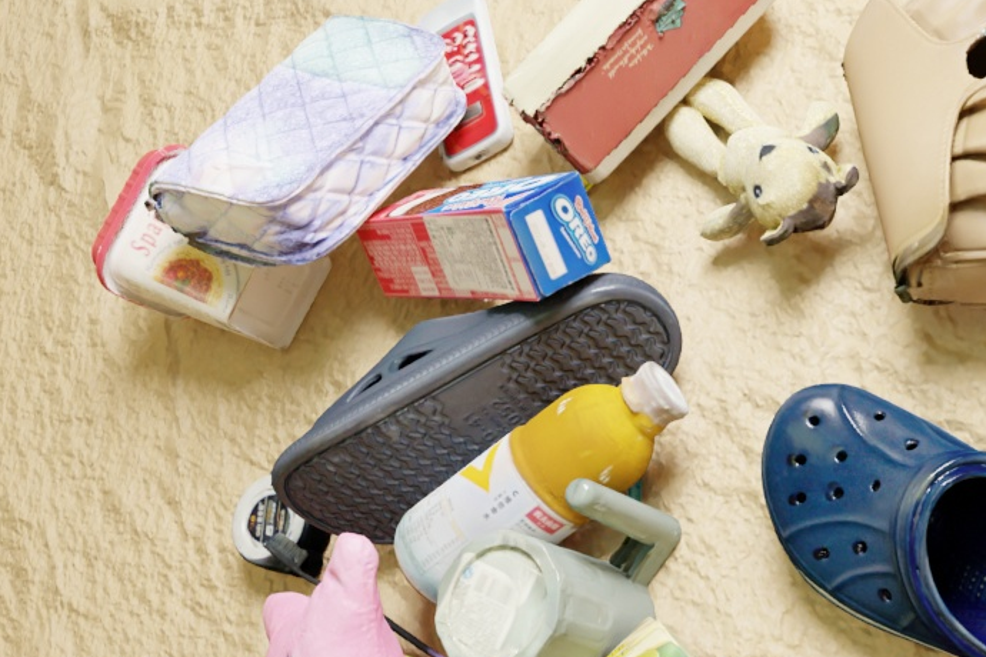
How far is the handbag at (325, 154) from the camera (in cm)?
85.6
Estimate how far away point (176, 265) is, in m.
0.87
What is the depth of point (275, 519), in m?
0.86
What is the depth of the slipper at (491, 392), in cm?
79.7
